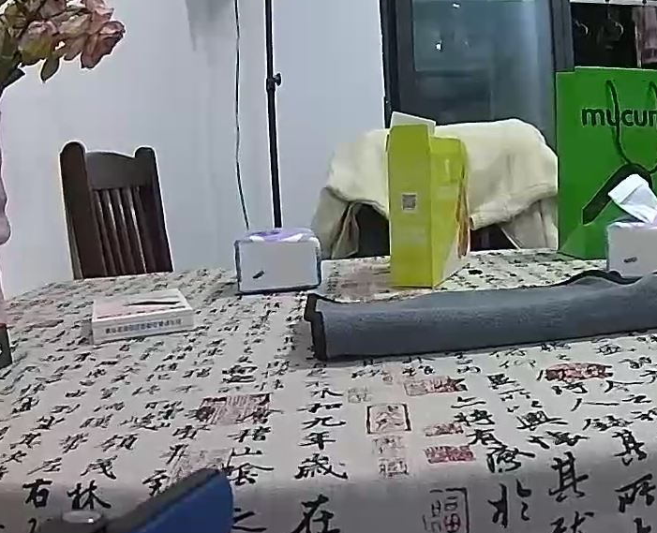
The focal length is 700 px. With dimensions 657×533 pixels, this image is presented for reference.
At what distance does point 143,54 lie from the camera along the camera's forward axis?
1.63 meters

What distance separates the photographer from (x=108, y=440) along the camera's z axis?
1.197 ft

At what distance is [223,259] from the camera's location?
2182mm

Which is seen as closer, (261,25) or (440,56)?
(261,25)

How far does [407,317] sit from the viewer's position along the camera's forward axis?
49.0cm

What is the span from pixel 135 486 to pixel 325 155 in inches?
80.86

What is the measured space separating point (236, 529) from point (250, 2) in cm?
206.4

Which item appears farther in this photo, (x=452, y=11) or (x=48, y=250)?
(x=452, y=11)

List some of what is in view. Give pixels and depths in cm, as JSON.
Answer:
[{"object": "calligraphy-print tablecloth", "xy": [556, 428], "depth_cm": 32.6}, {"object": "yellow-green box", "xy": [425, 217], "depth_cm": 75.9}]

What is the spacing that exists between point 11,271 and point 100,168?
0.35 metres

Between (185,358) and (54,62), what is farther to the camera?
(54,62)

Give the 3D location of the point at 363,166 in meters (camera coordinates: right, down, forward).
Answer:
(0.083, -0.250, 1.741)

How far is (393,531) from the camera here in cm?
29.6

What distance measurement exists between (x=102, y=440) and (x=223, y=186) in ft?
6.15

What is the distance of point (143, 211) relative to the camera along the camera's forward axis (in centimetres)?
151.6

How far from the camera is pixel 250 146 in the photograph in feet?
7.12

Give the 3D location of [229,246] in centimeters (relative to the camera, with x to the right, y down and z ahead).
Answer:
(-31.4, -6.3, 219.5)

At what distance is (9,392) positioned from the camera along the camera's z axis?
474 mm
